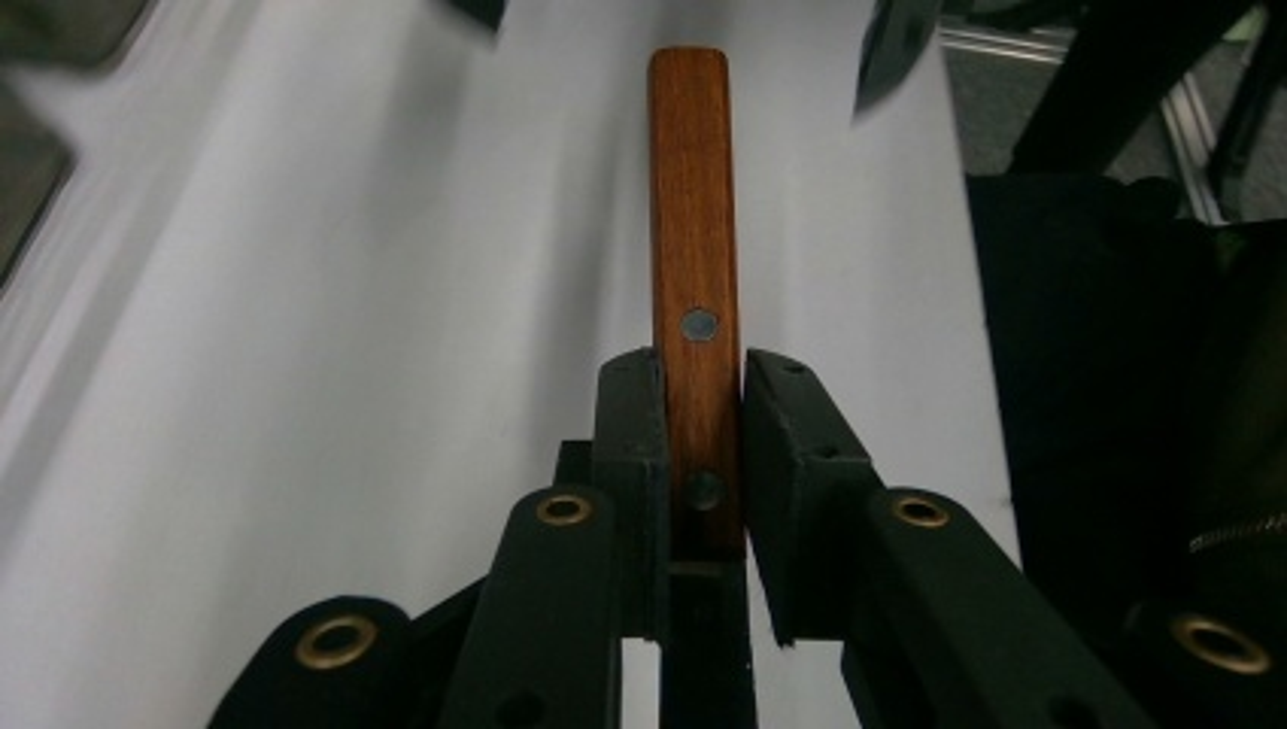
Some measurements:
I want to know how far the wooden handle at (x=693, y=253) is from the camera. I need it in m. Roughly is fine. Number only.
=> 0.10
